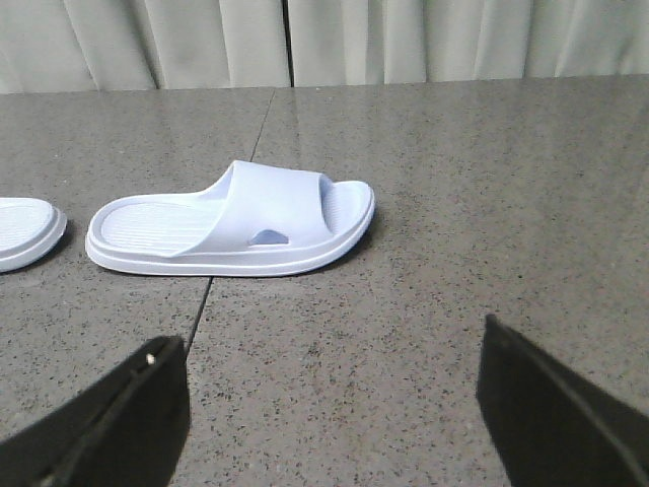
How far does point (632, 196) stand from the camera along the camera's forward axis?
457 mm

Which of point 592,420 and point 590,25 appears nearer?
point 592,420

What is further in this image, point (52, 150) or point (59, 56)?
point (59, 56)

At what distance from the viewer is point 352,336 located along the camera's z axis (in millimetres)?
339

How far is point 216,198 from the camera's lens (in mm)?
442

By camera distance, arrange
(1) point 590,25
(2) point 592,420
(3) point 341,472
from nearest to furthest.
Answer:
(2) point 592,420
(3) point 341,472
(1) point 590,25

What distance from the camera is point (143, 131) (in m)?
0.62

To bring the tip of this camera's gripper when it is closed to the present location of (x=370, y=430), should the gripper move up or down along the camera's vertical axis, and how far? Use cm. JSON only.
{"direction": "down", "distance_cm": 8.0}

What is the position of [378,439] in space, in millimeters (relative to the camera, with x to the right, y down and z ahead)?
(32, 115, 279)

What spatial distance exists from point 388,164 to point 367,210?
134 mm

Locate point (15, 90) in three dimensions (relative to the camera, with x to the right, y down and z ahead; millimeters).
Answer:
(-456, -211, 752)

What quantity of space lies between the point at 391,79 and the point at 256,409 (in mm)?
545

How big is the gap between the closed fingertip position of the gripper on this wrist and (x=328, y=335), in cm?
22.8

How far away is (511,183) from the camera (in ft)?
1.59

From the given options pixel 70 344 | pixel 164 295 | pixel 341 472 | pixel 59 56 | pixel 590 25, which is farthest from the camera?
pixel 59 56

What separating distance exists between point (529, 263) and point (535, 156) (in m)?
0.18

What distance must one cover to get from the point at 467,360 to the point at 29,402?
274mm

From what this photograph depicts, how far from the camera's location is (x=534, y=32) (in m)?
0.68

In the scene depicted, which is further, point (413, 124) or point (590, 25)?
point (590, 25)

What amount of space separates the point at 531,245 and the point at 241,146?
13.06 inches

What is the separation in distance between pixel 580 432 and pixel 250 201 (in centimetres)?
32.9

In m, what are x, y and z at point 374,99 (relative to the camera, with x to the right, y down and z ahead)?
(0.071, -0.177, 0.670)

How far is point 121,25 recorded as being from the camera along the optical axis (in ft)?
2.25

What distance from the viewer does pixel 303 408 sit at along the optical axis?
297 millimetres

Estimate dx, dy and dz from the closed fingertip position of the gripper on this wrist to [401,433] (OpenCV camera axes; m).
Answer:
(0.042, 0.081, 0.164)

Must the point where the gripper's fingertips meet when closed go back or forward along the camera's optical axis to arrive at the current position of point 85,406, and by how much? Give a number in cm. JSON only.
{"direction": "back", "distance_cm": 3.3}

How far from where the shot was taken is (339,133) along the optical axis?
596mm
